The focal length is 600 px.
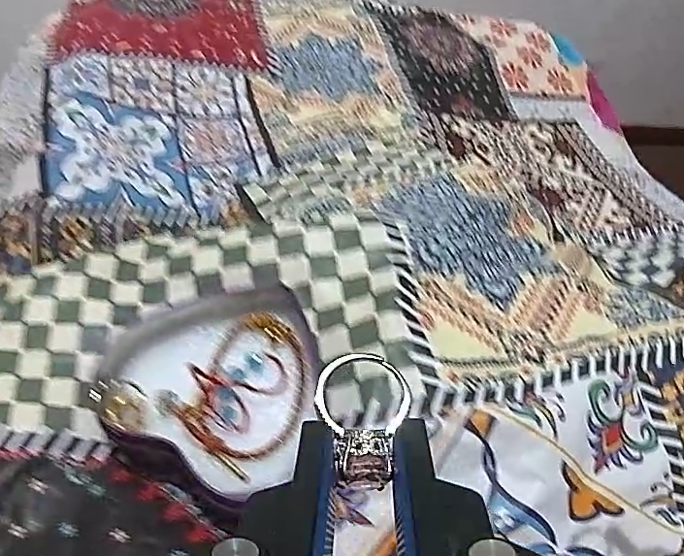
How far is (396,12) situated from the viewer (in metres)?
0.752

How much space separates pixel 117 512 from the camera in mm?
216

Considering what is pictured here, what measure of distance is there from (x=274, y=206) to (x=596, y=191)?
0.354m

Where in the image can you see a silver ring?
(363, 390)

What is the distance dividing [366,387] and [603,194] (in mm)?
448

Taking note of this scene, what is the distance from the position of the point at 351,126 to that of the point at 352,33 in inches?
7.27

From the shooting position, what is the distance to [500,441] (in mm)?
244

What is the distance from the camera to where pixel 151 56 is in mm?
559

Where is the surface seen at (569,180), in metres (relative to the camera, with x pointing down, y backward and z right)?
(-0.106, -0.608, 0.245)

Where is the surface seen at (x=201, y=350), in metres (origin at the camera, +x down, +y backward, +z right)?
(0.031, -0.254, -0.061)

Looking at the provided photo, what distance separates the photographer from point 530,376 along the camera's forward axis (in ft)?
0.882

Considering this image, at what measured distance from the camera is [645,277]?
38.1cm

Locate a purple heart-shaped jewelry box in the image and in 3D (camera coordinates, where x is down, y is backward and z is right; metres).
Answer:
(220,402), at (0.051, -0.238, -0.050)

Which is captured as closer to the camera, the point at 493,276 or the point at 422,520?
the point at 422,520

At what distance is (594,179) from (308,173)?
0.328m

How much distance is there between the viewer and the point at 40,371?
0.825ft

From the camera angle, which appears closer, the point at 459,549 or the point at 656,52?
the point at 459,549

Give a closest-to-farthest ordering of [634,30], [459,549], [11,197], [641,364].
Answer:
[459,549]
[641,364]
[11,197]
[634,30]

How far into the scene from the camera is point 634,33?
5.262 ft
